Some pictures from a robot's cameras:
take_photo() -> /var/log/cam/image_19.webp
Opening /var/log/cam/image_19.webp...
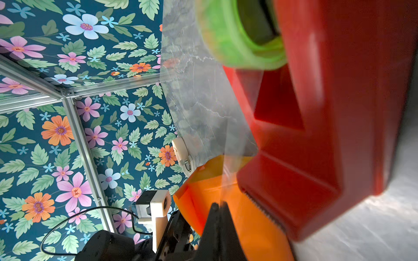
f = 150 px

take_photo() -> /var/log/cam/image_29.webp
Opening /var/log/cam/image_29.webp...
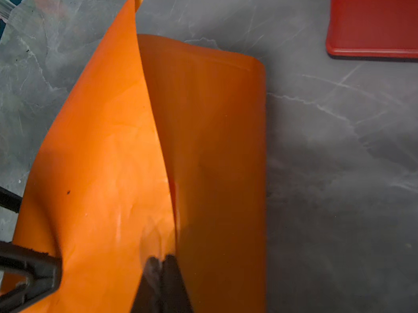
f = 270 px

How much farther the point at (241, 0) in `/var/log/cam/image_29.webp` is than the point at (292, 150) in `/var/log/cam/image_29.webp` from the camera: 45 mm.
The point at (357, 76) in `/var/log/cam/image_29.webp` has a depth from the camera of 165 mm.
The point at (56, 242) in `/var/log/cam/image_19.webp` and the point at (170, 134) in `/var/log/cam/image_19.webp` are 599 mm apart.
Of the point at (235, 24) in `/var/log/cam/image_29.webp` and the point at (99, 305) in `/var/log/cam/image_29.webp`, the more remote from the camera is the point at (235, 24) in `/var/log/cam/image_29.webp`.
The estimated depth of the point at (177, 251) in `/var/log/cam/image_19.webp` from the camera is 261 mm.
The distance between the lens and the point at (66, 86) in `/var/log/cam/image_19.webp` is 606 mm.
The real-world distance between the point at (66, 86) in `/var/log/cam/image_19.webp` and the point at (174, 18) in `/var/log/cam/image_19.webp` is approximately 618 mm.
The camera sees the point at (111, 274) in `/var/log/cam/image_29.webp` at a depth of 116 mm.
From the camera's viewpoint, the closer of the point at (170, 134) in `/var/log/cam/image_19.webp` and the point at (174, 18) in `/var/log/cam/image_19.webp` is the point at (174, 18) in `/var/log/cam/image_19.webp`.
